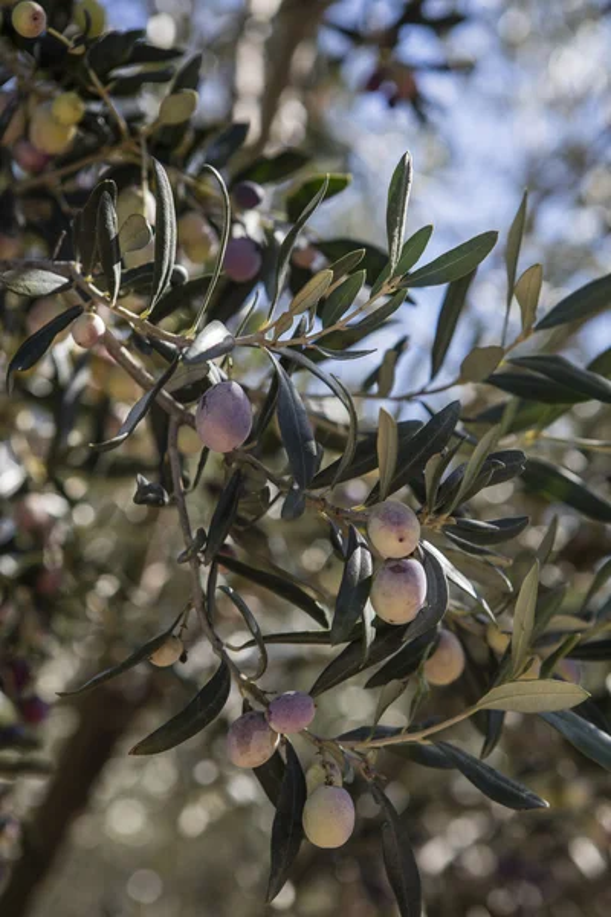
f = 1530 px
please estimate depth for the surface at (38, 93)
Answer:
62.5 cm
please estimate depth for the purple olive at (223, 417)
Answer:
44.6 cm
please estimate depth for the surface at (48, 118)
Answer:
61.1 cm
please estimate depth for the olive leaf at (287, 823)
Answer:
46.8 cm
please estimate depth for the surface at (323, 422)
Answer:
57.8 cm
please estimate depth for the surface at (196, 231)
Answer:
62.3 cm
